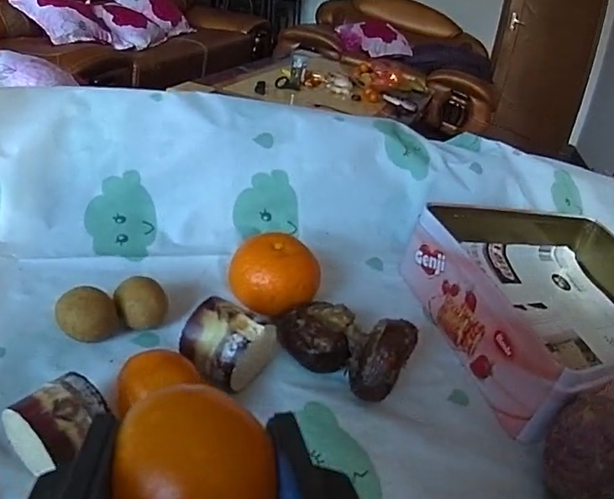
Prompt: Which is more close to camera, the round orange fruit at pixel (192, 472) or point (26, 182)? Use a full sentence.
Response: Between point (26, 182) and the round orange fruit at pixel (192, 472), the nearer to the camera turns out to be the round orange fruit at pixel (192, 472).

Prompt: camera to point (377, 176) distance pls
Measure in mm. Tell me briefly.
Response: The camera sees point (377, 176) at a depth of 362 mm.

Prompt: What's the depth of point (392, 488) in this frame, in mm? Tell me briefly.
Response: Point (392, 488) is at a depth of 191 mm.

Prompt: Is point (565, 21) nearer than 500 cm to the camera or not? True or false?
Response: True

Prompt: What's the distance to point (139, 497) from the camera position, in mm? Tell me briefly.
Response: From the lens, point (139, 497) is about 86 mm away.

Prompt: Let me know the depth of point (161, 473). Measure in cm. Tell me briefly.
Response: The distance between the lens and point (161, 473) is 8.7 cm.

